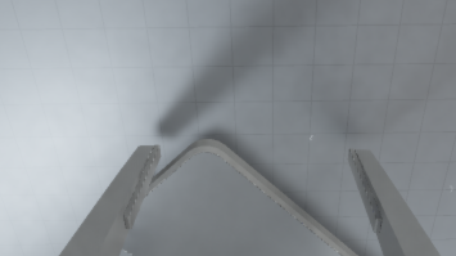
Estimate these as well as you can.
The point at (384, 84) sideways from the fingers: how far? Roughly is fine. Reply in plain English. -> The sideways correction needed to align the end effector with the point at (384, 84) is 5 centimetres right.
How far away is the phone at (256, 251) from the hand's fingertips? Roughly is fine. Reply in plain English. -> The gap from the gripper tips to the phone at (256, 251) is around 5 centimetres.
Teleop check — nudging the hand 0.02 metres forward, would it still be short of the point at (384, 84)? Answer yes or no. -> no
